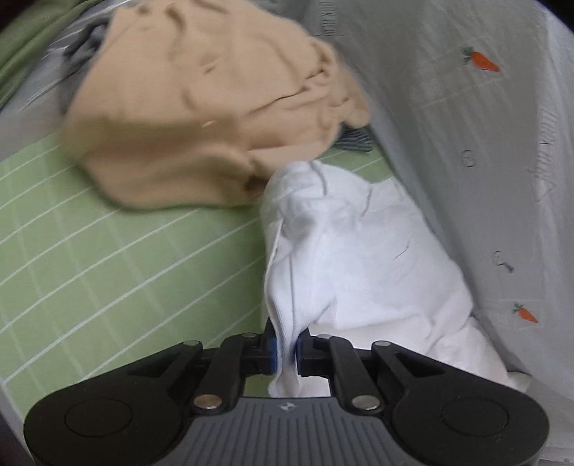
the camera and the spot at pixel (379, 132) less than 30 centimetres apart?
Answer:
No.
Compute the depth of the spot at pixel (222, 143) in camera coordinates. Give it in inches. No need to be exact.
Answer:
About 9 inches.
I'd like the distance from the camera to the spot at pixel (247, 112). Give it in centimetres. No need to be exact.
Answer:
About 22 centimetres.
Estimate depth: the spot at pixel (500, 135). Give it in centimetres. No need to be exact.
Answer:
About 30 centimetres.
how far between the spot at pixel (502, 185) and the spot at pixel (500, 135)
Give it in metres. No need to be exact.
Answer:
About 0.09 metres.
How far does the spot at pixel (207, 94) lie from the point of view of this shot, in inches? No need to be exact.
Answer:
About 7 inches.
